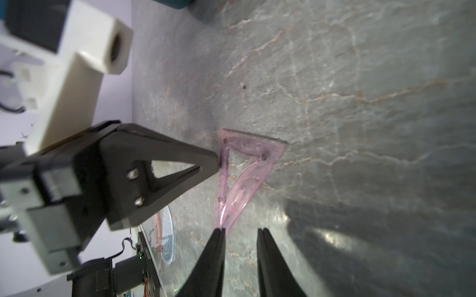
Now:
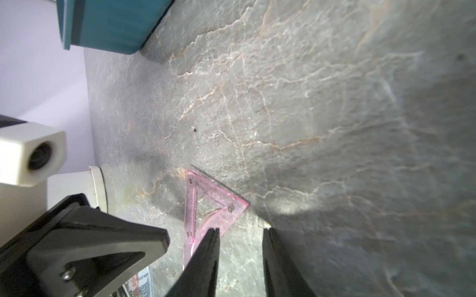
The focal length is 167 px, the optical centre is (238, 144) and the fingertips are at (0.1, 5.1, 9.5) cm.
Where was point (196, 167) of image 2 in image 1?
[239, 130]
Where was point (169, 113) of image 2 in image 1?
[215, 71]
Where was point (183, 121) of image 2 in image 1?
[231, 78]
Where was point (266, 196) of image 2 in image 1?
[334, 163]
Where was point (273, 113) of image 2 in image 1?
[366, 54]
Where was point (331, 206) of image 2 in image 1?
[449, 179]
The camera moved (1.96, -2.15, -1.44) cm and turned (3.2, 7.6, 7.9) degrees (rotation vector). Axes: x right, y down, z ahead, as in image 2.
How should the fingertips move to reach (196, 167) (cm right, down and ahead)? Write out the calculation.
Same point in image 1: (239, 130)
Lens distortion: small, but non-square pixels can throw off triangulation
Depth ≈ 14.7 cm
Right of the camera ≈ -3.8 cm
Down from the camera ≈ 1.9 cm
Offset = (right, down, depth) - fingertips = (-3.8, 1.9, 14.7) - (0.1, 5.1, 9.5) = (-3.9, -3.2, 5.2) cm
Between the fingers? no
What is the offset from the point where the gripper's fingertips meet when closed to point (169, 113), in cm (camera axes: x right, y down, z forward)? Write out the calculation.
Same point in image 1: (215, 71)
Lens distortion: small, but non-square pixels can throw off triangulation
Depth ≈ 17.0 cm
Right of the camera ≈ -7.1 cm
Down from the camera ≈ -2.9 cm
Offset = (right, down, depth) - fingertips = (-7.1, -2.9, 17.0) - (0.1, 5.1, 9.5) = (-7.2, -8.0, 7.5) cm
Between the fingers? no
